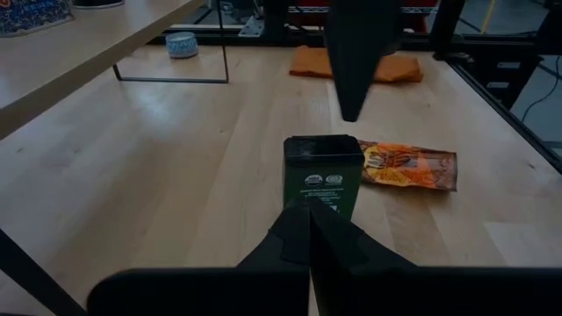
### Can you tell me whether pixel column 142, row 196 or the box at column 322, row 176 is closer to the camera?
Closer: the box at column 322, row 176

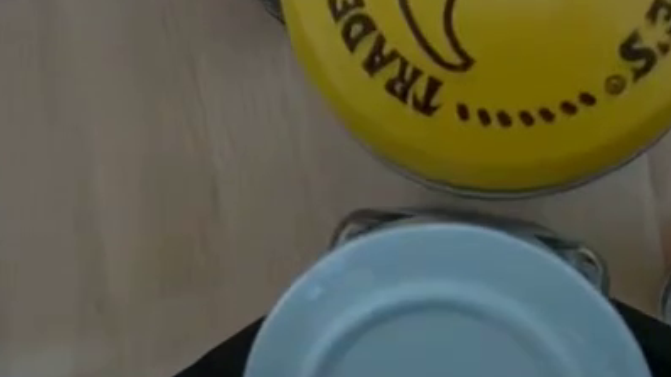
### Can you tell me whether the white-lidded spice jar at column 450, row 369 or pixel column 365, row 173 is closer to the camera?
Closer: the white-lidded spice jar at column 450, row 369

